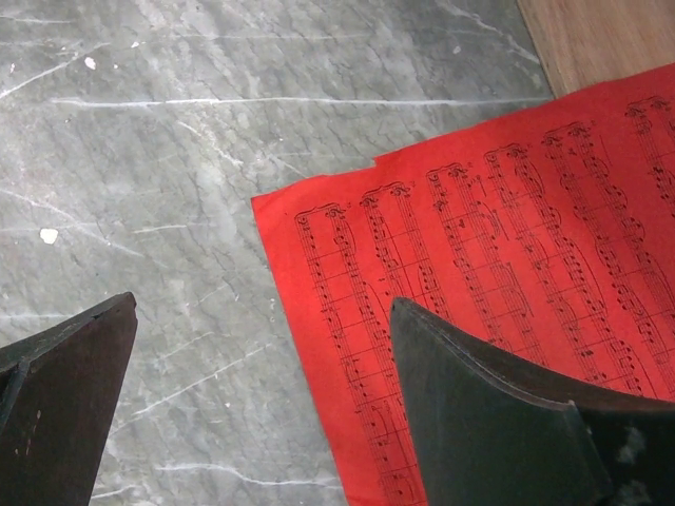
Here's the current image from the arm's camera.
Where is the red page left-right relative to the gripper fingers, and how far?
Answer:
15.4 centimeters right.
How far to go forward till I'm level with the red page?
Answer:
10.4 centimeters.
